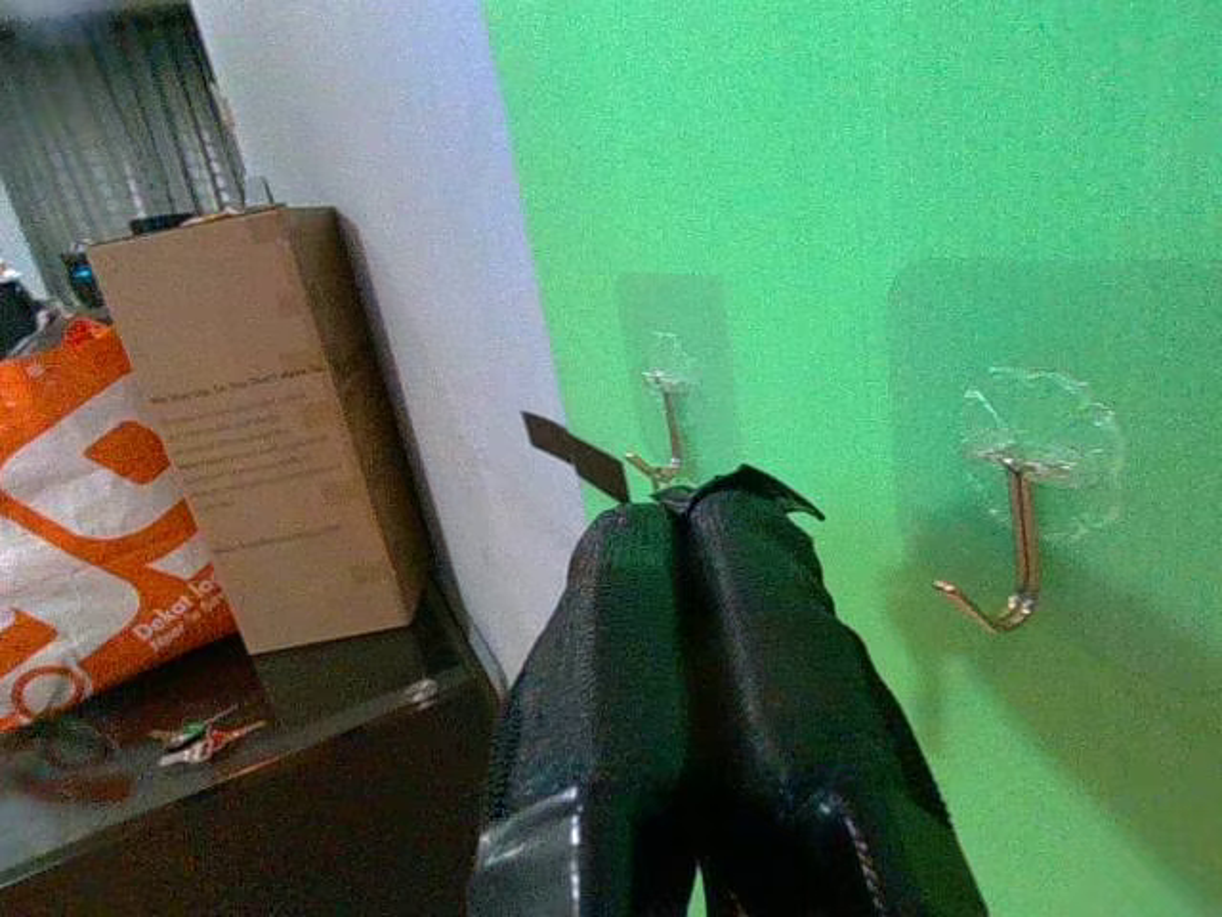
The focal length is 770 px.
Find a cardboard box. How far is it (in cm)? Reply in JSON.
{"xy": [239, 316], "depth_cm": 65.4}
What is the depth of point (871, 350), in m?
0.134
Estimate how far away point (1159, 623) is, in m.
0.100
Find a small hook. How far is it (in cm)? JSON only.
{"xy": [1020, 606], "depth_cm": 11.9}
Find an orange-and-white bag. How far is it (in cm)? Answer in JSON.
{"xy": [107, 587], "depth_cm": 72.0}
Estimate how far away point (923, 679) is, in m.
0.144
